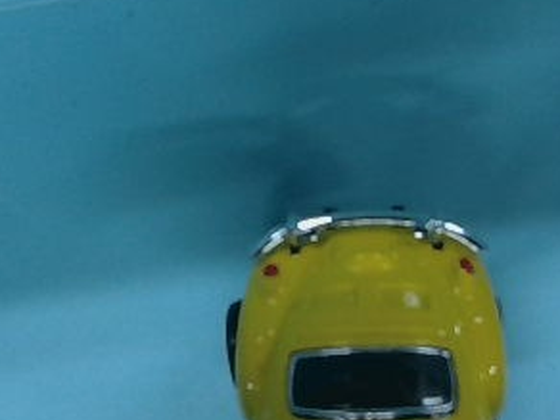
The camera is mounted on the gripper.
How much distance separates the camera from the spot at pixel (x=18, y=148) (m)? Somewhere near 0.183 m.
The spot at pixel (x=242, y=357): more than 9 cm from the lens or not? Yes
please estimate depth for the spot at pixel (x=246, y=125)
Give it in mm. Roughly 179 mm.
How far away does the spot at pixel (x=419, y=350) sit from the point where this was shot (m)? About 0.144 m.
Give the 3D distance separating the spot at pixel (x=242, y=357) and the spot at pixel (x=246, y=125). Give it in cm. I get 5.0 cm.
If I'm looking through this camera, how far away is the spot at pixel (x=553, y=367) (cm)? 18.3 cm.
